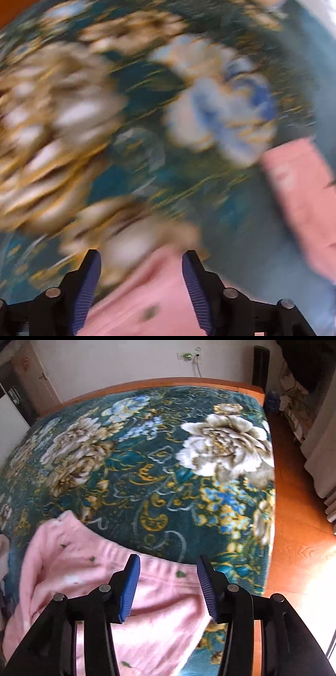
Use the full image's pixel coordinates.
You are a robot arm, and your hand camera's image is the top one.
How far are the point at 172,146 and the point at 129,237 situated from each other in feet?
0.417

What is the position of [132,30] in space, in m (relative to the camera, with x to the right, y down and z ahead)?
(-0.050, -0.249, 0.298)

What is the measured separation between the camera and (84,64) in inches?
10.19

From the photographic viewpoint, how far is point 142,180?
0.243 meters

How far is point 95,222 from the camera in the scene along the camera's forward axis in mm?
215

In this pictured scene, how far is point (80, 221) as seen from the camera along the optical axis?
0.211m

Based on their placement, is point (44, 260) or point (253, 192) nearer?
point (44, 260)

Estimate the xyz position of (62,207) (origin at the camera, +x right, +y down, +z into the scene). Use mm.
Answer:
(-123, 44, 209)

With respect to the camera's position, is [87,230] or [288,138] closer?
[87,230]

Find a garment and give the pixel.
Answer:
(310, 200)

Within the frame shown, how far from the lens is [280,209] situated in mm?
296

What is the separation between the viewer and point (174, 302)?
212 millimetres

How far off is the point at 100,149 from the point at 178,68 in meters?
0.182

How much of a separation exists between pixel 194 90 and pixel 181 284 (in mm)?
274

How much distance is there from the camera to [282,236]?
290mm

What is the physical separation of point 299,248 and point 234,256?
0.551 feet

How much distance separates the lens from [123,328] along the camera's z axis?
186 mm
